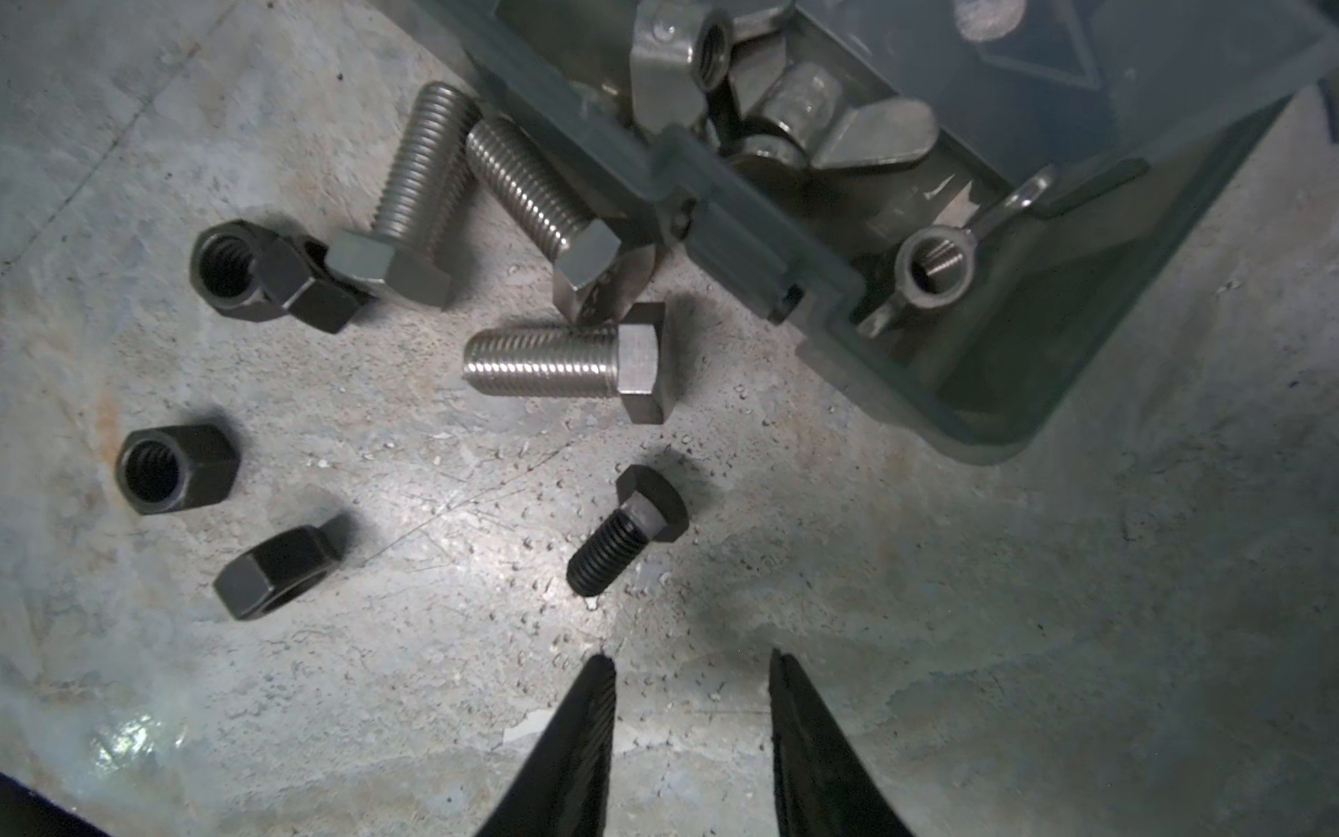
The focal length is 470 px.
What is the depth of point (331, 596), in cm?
12.8
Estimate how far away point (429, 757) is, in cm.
12.8
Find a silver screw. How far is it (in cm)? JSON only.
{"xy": [602, 254], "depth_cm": 9.9}
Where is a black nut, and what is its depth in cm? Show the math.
Position in the image: (178, 463)
Edges: (173, 426), (182, 509)
Apparent span = √((182 − 173)² + (509 − 426)²) = 83 px
Real span ≈ 2.0 cm
Depth = focal length × real span / apparent span = 470 × 2.0 / 83 = 11.3 cm
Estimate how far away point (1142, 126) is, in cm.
8.2
